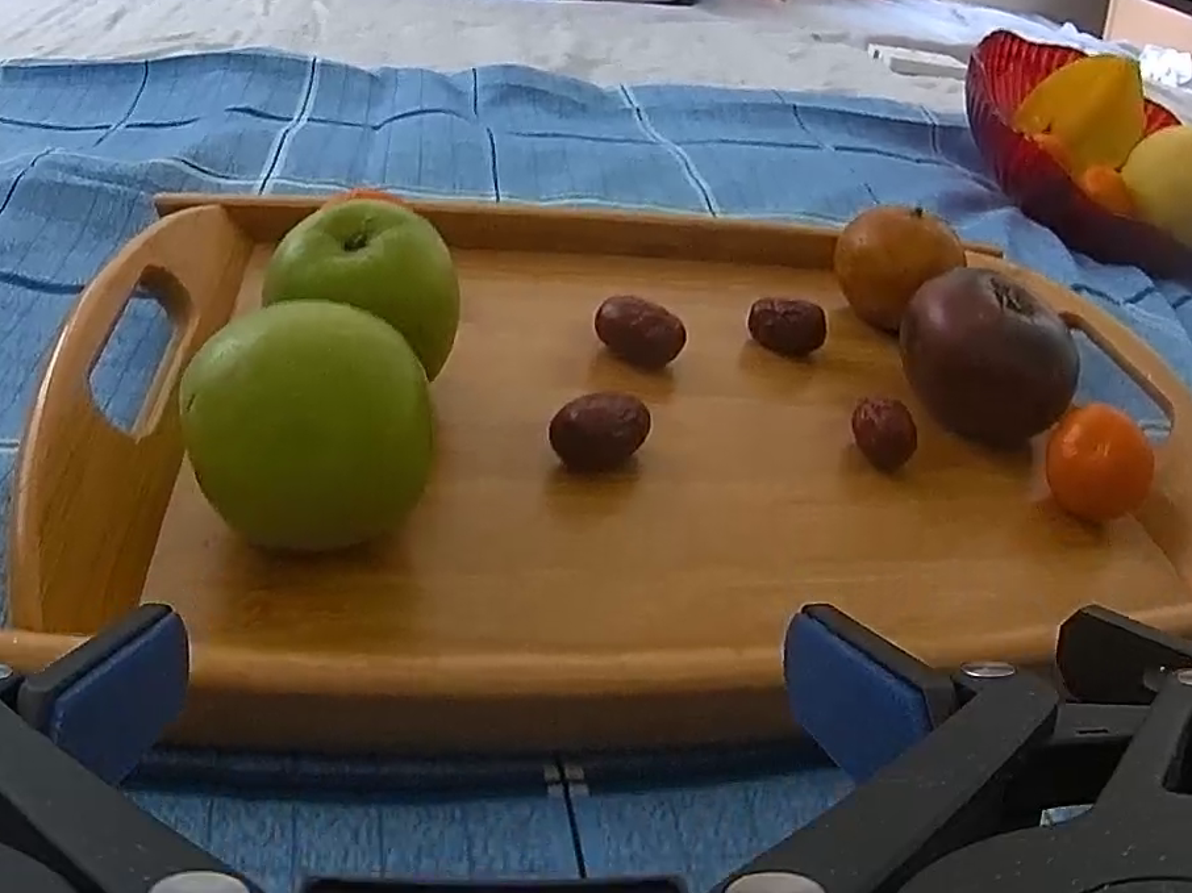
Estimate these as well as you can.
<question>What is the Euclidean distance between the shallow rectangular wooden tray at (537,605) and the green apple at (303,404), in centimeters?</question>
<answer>7.3cm</answer>
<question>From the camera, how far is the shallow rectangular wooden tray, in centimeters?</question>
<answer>22.9cm</answer>
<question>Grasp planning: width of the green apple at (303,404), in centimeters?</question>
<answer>5.8cm</answer>
